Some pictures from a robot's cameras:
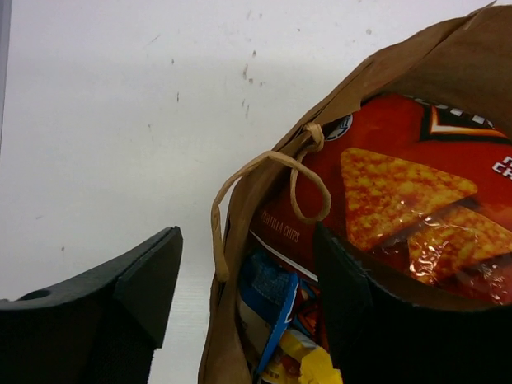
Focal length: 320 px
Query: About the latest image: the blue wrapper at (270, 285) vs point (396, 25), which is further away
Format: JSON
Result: {"answer": "point (396, 25)"}
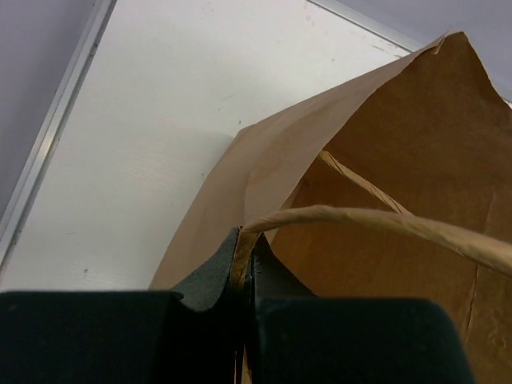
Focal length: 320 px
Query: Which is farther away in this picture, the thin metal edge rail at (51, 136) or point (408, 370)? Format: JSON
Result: {"answer": "thin metal edge rail at (51, 136)"}
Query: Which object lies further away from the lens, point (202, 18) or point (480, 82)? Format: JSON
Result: {"answer": "point (202, 18)"}
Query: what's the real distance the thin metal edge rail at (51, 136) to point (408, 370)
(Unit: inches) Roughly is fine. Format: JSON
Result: {"answer_in": 18}
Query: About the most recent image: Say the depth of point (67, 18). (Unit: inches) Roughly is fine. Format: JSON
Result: {"answer_in": 16}
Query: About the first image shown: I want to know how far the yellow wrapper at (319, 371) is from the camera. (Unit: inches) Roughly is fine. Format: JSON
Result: {"answer_in": 7}
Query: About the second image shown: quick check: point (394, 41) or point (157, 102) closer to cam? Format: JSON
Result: {"answer": "point (157, 102)"}
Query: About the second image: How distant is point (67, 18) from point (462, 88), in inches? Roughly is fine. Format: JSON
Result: {"answer_in": 18}
